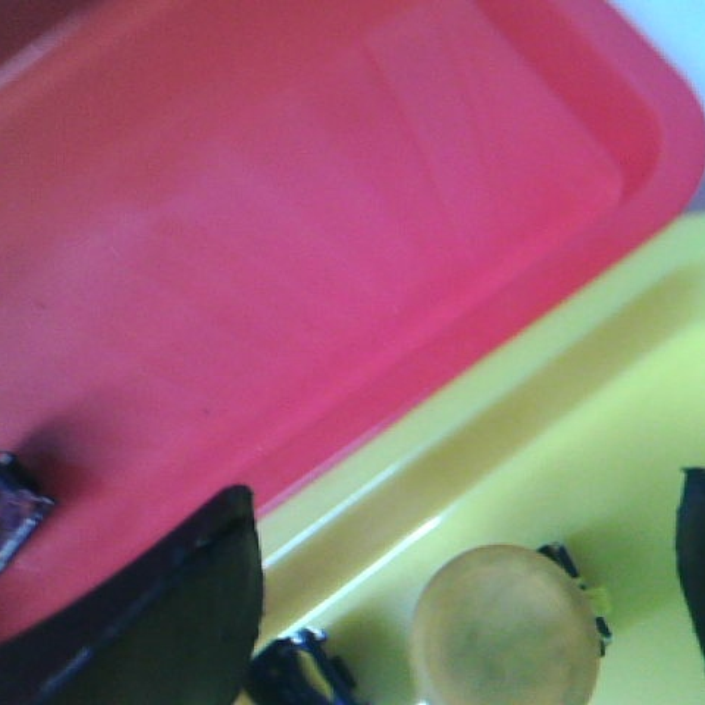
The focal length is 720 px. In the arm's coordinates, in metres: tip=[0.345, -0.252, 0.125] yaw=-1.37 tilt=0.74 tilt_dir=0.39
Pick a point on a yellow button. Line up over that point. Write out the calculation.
Yellow button: at (503, 624)
Where the gripper would land: (512, 553)
Offset right in the image ≈ -0.003 m
Offset up in the image ≈ -0.014 m
Image right, in the arm's axes = (cos(yaw), sin(yaw)) = (cos(-1.37), sin(-1.37)) = (0.199, -0.980)
Image up, in the arm's axes = (-sin(yaw), cos(yaw)) = (0.980, 0.199)
Move = offset right × image right + offset up × image up = -0.003 × (0.199, -0.980) + (-0.014) × (0.980, 0.199) = (-0.014, 0.000) m
Target = tip + move = (0.345, -0.252) + (-0.014, 0.000) = (0.331, -0.252) m
Distance to move = √((-0.014)² + 0.000²) = 0.014 m
Lined up already (within 0.02 m)? 0.014 < 0.02, so yes
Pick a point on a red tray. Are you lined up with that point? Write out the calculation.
Red tray: at (291, 221)
Where the gripper would land: (512, 553)
Offset right in the image ≈ -0.085 m
Offset up in the image ≈ 0.128 m
Image right, in the arm's axes = (cos(yaw), sin(yaw)) = (cos(-1.37), sin(-1.37)) = (0.199, -0.980)
Image up, in the arm's axes = (-sin(yaw), cos(yaw)) = (0.980, 0.199)
Move = offset right × image right + offset up × image up = -0.085 × (0.199, -0.980) + 0.128 × (0.980, 0.199) = (0.109, 0.109) m
Target = tip + move = (0.345, -0.252) + (0.109, 0.109) = (0.454, -0.143) m
Distance to move = √(0.109² + 0.109²) = 0.154 m
Lined up (within 0.02 m)? 0.154 ≥ 0.02, so no
